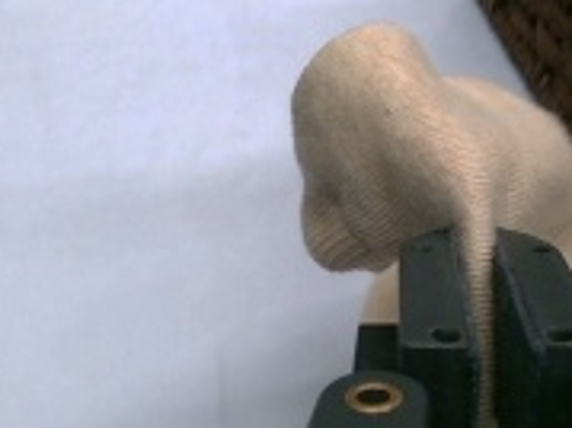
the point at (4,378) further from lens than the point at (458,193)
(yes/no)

yes

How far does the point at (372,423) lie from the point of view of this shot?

roughly 6.6 centimetres

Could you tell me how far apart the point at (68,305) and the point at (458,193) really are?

roughly 13.3 centimetres

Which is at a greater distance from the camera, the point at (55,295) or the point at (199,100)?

the point at (199,100)

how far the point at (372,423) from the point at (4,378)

roughly 15.2 centimetres

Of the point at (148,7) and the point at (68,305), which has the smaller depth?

the point at (68,305)

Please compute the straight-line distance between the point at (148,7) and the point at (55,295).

roughly 13.5 centimetres

